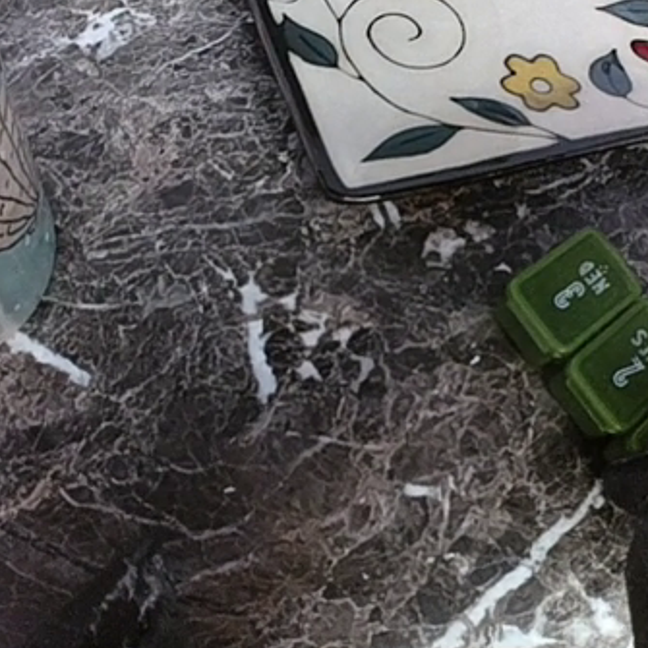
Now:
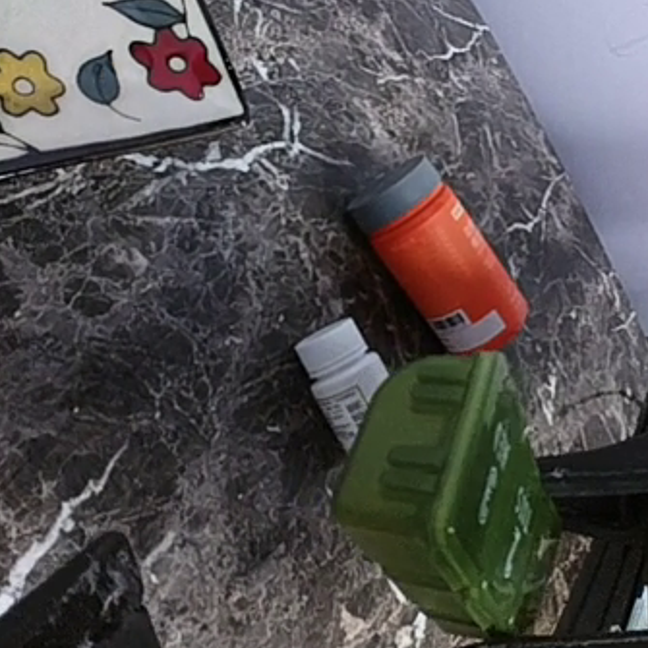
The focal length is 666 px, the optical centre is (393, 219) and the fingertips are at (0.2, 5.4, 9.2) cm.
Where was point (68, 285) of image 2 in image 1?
[606, 268]
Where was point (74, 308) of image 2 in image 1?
[613, 290]
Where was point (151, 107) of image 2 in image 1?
out of view
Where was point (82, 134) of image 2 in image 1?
[606, 123]
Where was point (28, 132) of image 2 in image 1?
[554, 124]
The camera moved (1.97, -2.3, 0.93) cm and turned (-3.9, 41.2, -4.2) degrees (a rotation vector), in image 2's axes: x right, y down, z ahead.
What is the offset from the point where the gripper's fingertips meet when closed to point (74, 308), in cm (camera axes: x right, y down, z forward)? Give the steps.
Same point in image 1: (613, 290)
Lens distortion: too large to triangulate
Estimated depth ~ 21.6 cm
Right of the camera ~ -11.3 cm
Down from the camera ~ 3.1 cm
From the fingertips = (right, down, depth) - fingertips = (-11.3, 3.1, 21.6) - (0.2, 5.4, 9.2) = (-11.5, -2.3, 12.4) cm
Between the fingers? no
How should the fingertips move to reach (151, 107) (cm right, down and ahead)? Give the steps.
Same point in image 1: out of view, so can't triangulate
Estimated depth ~ 26.3 cm
Right of the camera ~ -10.1 cm
Down from the camera ~ -4.7 cm
From the fingertips = (right, down, depth) - fingertips = (-10.1, -4.7, 26.3) - (0.2, 5.4, 9.2) = (-10.3, -10.1, 17.1) cm
Between the fingers? no
